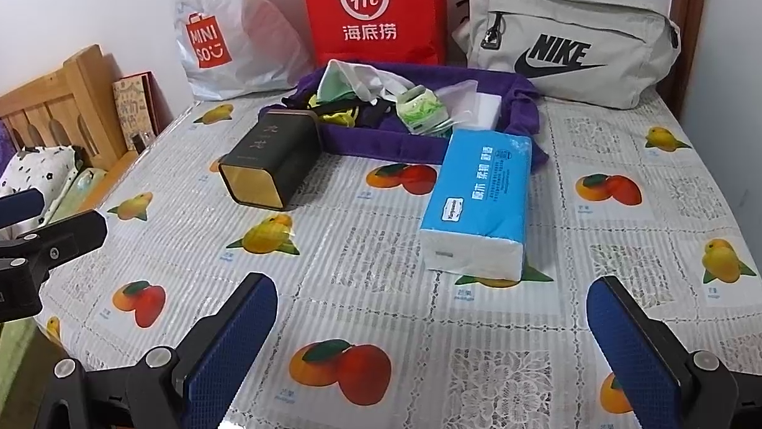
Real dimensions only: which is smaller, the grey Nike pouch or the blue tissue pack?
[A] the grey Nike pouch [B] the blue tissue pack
[B] the blue tissue pack
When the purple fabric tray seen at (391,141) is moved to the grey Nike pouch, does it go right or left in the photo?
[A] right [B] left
[A] right
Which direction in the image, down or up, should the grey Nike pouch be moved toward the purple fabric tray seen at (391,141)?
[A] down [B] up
[A] down
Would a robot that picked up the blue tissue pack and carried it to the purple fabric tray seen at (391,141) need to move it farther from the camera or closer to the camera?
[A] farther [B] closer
[A] farther
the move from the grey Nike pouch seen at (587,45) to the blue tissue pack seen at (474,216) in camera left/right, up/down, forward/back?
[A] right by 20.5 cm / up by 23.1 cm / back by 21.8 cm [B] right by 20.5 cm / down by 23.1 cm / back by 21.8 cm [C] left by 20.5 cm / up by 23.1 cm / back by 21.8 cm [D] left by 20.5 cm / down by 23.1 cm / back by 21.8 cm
[D] left by 20.5 cm / down by 23.1 cm / back by 21.8 cm
